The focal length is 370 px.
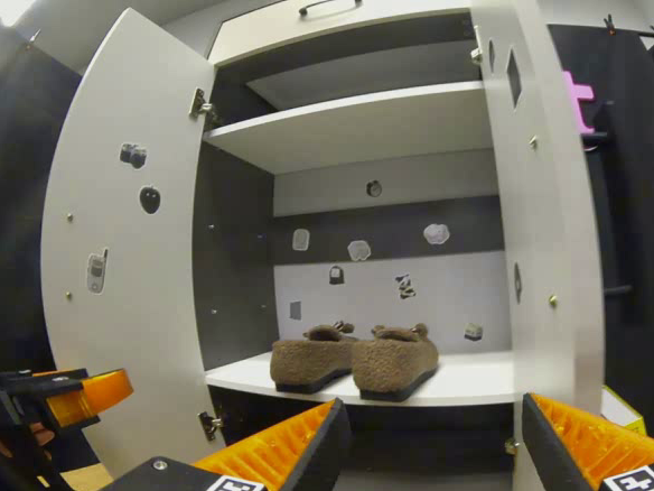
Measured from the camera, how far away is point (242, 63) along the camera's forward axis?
22.53 inches

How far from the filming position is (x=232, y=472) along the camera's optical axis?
0.091m

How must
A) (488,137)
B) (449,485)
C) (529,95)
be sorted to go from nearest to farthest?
(529,95), (449,485), (488,137)

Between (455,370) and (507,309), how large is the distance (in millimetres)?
218

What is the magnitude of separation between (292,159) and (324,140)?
0.126 m

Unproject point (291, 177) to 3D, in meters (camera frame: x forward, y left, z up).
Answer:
(0.831, 0.088, 0.178)

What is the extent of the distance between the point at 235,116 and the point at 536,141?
0.622 m

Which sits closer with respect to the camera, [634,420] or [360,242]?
[634,420]

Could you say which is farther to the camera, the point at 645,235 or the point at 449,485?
the point at 645,235

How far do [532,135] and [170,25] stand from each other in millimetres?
2945

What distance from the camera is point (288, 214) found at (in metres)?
0.824

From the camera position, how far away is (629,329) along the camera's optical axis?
586 millimetres

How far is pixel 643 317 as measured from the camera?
22.47 inches

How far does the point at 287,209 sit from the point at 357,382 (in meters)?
0.520

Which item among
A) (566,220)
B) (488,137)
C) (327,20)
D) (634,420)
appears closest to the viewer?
(566,220)

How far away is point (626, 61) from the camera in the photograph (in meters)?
0.642

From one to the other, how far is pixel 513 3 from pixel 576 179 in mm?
133

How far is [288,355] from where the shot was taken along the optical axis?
0.464 m

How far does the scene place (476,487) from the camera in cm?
36.3

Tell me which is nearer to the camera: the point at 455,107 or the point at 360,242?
the point at 455,107

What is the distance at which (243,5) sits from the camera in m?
1.807

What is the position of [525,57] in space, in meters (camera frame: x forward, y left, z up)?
(0.145, -0.099, 0.117)

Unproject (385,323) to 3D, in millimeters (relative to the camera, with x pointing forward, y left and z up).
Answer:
(721, -117, -185)
